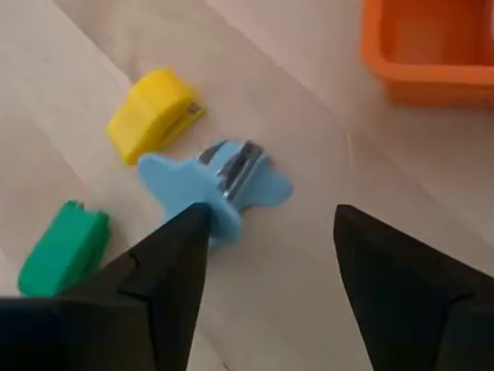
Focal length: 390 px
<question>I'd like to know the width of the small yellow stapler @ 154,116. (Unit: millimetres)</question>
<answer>26 millimetres</answer>
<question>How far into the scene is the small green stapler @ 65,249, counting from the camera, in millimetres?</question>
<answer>134 millimetres</answer>
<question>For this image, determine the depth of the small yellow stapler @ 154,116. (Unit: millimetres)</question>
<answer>141 millimetres</answer>
